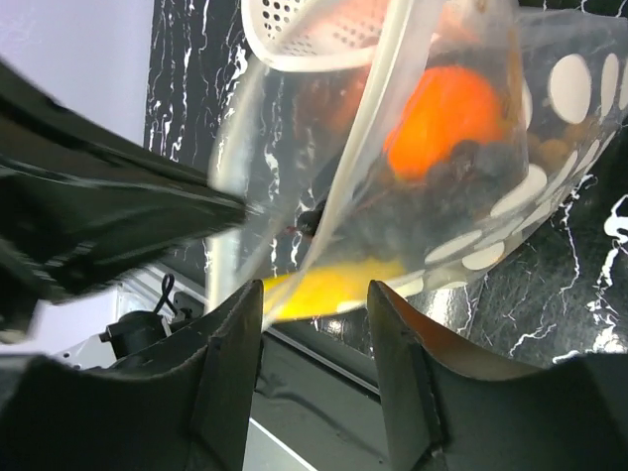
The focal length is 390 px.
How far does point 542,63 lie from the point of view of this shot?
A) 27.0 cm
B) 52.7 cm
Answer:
A
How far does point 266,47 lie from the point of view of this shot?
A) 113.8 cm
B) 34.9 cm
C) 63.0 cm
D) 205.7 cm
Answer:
B
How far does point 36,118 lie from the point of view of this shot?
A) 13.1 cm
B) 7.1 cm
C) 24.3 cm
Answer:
A
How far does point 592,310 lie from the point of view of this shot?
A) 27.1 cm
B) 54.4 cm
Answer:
A
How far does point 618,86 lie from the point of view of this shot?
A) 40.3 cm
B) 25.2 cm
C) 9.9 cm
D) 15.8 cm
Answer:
B
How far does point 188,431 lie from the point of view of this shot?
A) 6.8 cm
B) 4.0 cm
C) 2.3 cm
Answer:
A
